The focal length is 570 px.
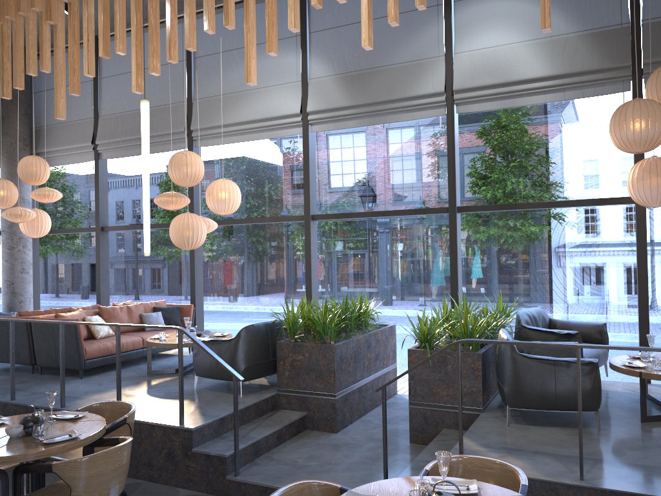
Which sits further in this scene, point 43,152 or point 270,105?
point 43,152

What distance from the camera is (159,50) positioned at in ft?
18.9

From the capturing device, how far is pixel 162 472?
16.6ft

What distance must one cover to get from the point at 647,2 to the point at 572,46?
84 centimetres

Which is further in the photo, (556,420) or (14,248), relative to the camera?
(14,248)

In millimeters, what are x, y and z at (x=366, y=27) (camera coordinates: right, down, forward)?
(292, -1798, 4669)

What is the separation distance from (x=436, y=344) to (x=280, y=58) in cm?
485

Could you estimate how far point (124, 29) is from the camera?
5.96m

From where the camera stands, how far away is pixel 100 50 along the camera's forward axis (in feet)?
19.7

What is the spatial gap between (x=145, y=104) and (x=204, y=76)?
5511mm

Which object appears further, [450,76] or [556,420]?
[450,76]

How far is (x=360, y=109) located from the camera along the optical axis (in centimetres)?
769

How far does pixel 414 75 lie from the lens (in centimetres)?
737

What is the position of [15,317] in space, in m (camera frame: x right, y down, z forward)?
(-4.10, 0.90, 7.45)

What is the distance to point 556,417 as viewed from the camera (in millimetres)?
4987

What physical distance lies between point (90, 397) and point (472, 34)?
20.0 feet

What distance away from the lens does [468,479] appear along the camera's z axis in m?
3.12

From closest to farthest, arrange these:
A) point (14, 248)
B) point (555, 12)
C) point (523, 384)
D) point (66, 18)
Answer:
point (523, 384), point (555, 12), point (66, 18), point (14, 248)

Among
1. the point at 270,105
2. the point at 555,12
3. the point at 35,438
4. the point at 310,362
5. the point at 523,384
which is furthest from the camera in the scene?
the point at 270,105

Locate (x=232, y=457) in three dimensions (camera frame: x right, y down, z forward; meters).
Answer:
(-0.83, 1.76, 4.82)

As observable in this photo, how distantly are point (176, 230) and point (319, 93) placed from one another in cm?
276

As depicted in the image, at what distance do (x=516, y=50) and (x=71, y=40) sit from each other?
507 centimetres

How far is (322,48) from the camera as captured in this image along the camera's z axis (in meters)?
7.99
